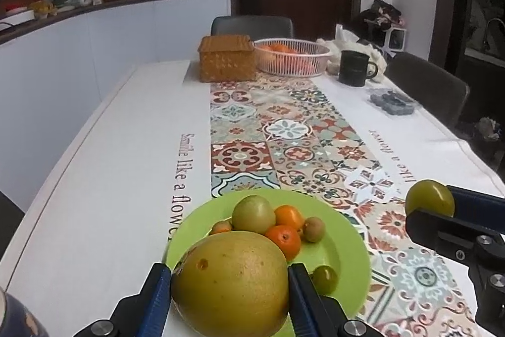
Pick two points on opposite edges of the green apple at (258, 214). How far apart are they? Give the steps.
Real size ≈ 4.7 cm
Opposite edges: (233, 210), (275, 217)
Size in pixels = √((275 − 233)² + (217 − 210)²) = 43 px
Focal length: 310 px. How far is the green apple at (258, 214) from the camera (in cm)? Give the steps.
Distance = focal length × real size ÷ size in pixels = 310 × 4.7 ÷ 43 = 33.9 cm
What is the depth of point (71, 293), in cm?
30.2
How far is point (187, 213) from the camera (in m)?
0.404
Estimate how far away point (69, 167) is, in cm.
50.5
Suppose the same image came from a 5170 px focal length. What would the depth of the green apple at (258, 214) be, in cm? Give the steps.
Distance = focal length × real size ÷ size in pixels = 5170 × 4.7 ÷ 43 = 565.1 cm
